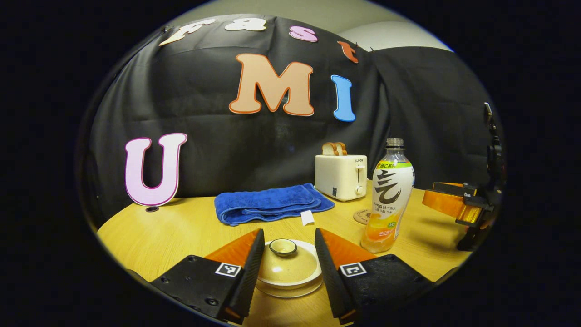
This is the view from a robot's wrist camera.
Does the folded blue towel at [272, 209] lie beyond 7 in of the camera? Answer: Yep.
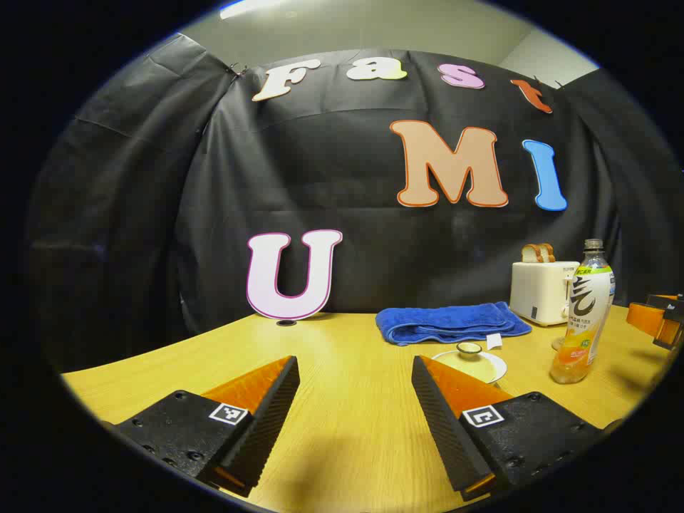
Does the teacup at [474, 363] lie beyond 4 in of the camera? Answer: Yep.
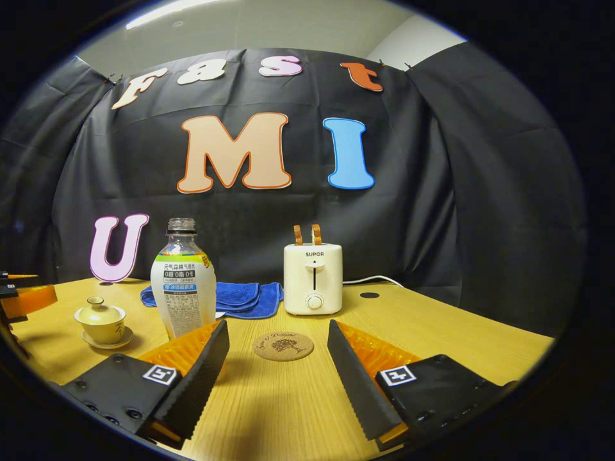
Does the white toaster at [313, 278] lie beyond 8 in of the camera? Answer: Yep.
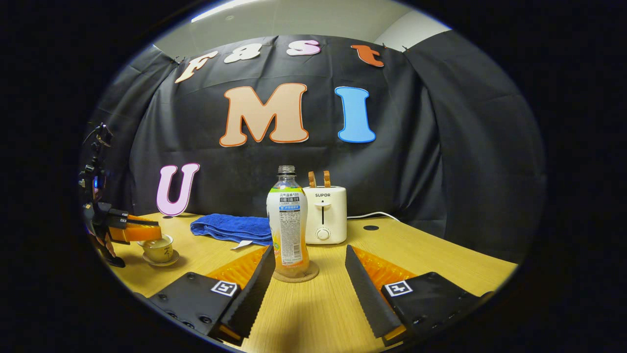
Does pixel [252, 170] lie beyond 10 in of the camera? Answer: Yep.
